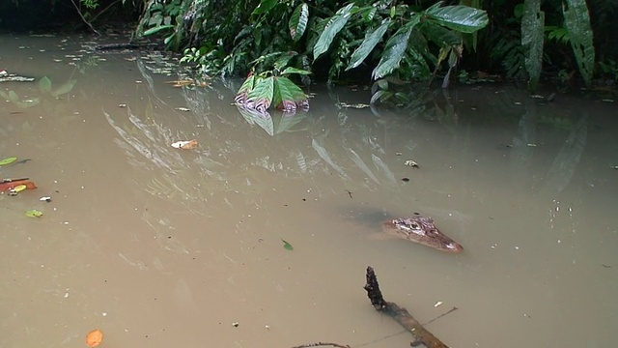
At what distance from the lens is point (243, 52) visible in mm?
3691

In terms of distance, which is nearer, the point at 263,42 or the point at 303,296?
the point at 303,296

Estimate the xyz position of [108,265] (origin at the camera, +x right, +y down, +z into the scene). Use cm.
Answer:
(-48, 22, 132)

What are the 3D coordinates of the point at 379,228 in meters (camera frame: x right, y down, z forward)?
(0.20, 0.15, 1.54)

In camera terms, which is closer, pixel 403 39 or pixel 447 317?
pixel 447 317

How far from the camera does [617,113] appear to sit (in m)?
2.92

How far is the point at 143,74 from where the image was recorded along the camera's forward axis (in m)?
3.73

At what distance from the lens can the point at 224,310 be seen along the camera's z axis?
1.17 metres

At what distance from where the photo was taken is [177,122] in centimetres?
259

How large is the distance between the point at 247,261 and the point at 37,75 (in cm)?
281

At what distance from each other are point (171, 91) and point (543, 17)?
2041 mm

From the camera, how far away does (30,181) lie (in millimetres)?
1754

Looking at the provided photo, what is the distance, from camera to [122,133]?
234cm

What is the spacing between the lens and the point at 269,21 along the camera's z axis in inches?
145

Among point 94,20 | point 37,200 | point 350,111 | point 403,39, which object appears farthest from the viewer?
point 94,20

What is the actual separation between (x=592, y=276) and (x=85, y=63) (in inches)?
149

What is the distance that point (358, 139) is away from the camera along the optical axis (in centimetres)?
239

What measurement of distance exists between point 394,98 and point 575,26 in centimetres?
97

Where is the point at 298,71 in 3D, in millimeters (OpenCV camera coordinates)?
(-56, -569, 3064)

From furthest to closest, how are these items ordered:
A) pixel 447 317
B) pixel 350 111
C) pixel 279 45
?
pixel 279 45 → pixel 350 111 → pixel 447 317

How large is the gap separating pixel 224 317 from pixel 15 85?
2.67m

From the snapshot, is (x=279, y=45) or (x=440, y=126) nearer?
(x=440, y=126)

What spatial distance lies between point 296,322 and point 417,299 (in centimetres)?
28
